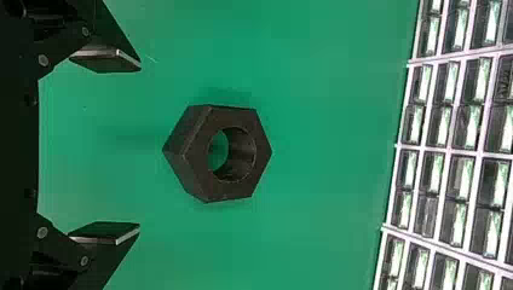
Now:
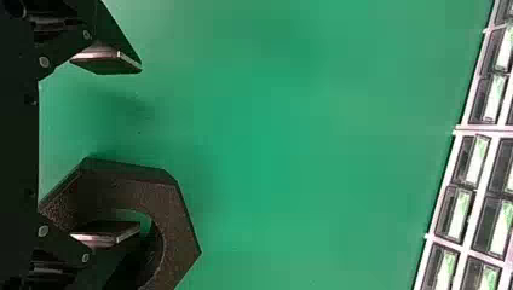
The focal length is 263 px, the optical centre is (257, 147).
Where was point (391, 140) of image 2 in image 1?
[365, 76]
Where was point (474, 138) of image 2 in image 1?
[422, 67]
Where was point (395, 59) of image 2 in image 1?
[361, 14]
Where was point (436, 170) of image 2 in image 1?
[398, 96]
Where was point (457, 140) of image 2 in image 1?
[410, 71]
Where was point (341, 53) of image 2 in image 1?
[325, 14]
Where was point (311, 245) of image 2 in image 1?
[323, 157]
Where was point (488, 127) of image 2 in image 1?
[430, 58]
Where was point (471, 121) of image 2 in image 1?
[418, 55]
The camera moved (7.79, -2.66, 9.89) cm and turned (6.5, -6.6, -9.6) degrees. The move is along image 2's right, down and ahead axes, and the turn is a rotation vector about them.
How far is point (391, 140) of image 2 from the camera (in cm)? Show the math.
In image 1: (365, 76)
Lens distortion: small
Corrected for the turn = (365, 76) rotated by (-6.5, 6.6, 9.6) degrees = (408, 126)
Parallax in x = 408 - 391 = 17 px
Pixels from centre = 408 - 257 = 151 px
Depth = (focal length * move right - pixels from centre * move ahead) / parallax = (263 * 7.79 - 151 * 9.89) / 17 = (2048.77 - 1493.39) / 17 = 555.38 / 17 = 32.7 cm
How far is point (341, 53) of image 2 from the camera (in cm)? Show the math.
In image 1: (325, 14)
Lens distortion: small
Corrected for the turn = (325, 14) rotated by (-6.5, 6.6, 9.6) degrees = (373, 60)
Parallax in x = 373 - 341 = 32 px
Pixels from centre = 373 - 257 = 116 px
Depth = (focal length * move right - pixels from centre * move ahead) / parallax = (263 * 7.79 - 116 * 9.89) / 32 = (2048.77 - 1147.24) / 32 = 901.53 / 32 = 28.2 cm
